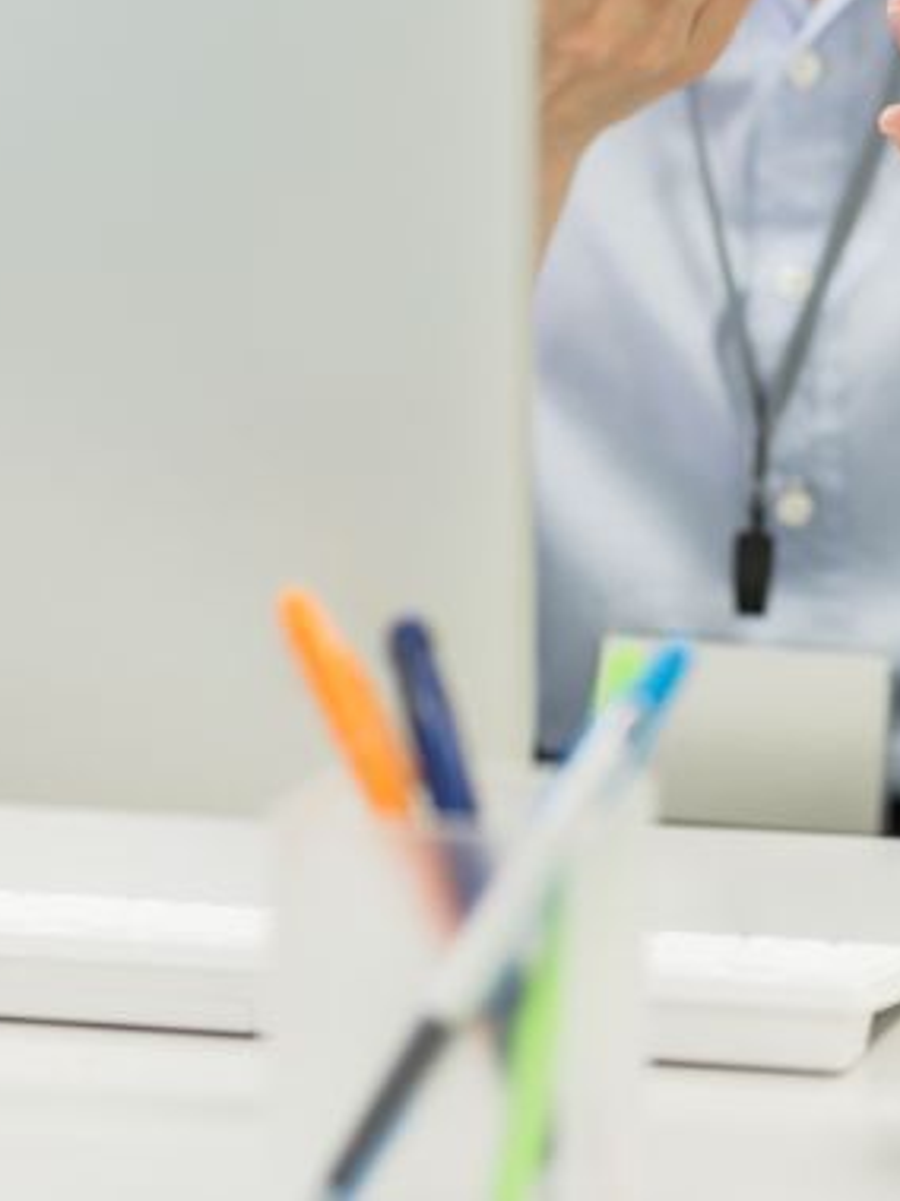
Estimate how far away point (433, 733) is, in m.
1.171
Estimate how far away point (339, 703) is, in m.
1.178
